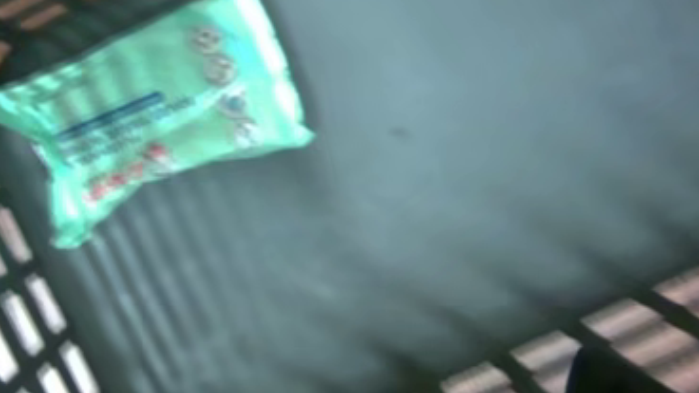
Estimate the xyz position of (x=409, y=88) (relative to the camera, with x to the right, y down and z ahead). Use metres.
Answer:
(0.027, -0.052, 0.299)

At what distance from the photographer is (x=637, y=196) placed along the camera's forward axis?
0.32m

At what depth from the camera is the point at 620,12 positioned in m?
0.31

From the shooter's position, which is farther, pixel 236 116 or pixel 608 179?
pixel 608 179

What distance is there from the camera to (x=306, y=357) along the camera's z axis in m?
0.31

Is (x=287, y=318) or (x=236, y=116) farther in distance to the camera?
(x=287, y=318)

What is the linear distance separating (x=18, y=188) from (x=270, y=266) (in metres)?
0.12

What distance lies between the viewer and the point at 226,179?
0.29 metres

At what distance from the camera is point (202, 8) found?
265 mm

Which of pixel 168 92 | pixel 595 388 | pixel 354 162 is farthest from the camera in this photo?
pixel 354 162

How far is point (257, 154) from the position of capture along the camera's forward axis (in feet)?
0.95

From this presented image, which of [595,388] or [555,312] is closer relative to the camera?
[595,388]

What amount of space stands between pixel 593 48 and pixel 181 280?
0.23m

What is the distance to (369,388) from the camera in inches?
12.42

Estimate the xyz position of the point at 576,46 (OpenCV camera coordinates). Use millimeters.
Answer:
(106, -72, 306)

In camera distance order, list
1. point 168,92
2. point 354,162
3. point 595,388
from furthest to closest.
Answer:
point 354,162 > point 168,92 > point 595,388

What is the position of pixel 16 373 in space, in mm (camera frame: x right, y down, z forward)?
(-129, 69, 227)

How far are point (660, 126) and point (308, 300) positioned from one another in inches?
7.43

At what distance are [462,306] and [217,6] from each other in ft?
0.61

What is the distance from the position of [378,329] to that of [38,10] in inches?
8.48

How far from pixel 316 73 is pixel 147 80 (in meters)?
0.08

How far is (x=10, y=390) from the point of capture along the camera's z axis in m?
0.22

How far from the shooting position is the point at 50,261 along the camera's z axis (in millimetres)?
277
